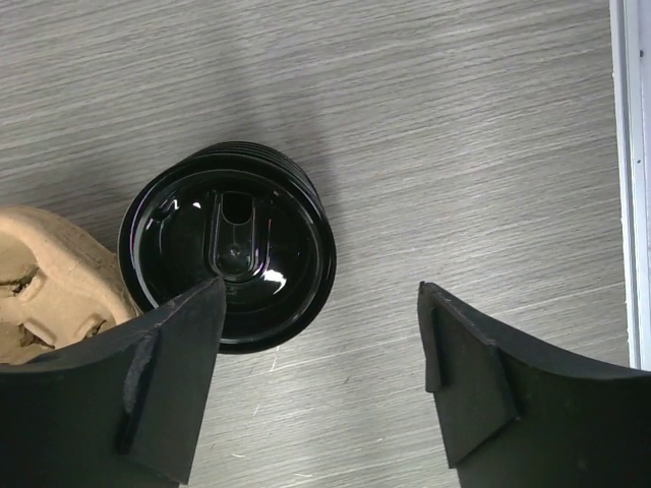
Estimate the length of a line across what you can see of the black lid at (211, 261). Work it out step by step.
True size ~ 8.8 cm
Edge pixels: (135, 299), (322, 206)
Apparent size = sqrt((322 - 135)**2 + (299 - 206)**2) = 209 px
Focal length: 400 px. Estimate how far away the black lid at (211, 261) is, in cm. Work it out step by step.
Distance from the camera = focal length * true size / apparent size = 400 * 8.8 / 209 = 16.8 cm
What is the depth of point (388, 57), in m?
0.228
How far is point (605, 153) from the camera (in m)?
0.246
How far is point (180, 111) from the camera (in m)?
0.227
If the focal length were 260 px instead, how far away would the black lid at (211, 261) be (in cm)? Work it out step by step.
Distance from the camera = focal length * true size / apparent size = 260 * 8.8 / 209 = 10.9 cm
